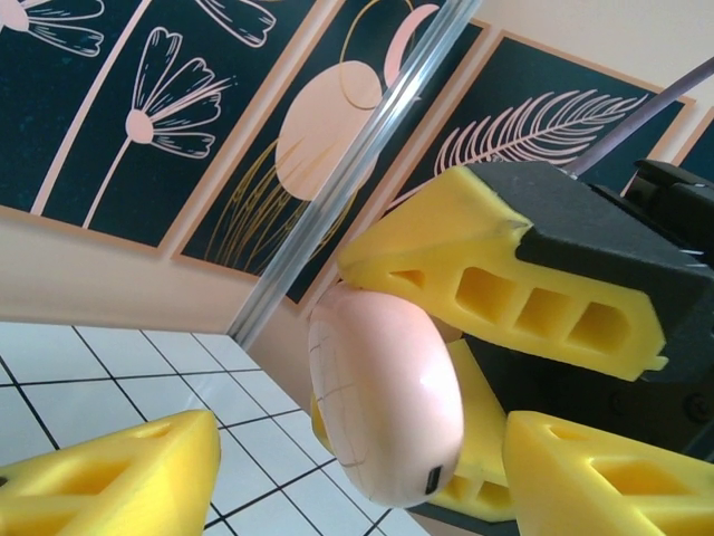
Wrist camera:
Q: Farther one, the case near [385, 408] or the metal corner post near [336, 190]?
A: The metal corner post.
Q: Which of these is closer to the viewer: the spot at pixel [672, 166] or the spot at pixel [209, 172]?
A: The spot at pixel [672, 166].
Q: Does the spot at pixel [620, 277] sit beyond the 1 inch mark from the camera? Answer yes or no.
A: Yes.
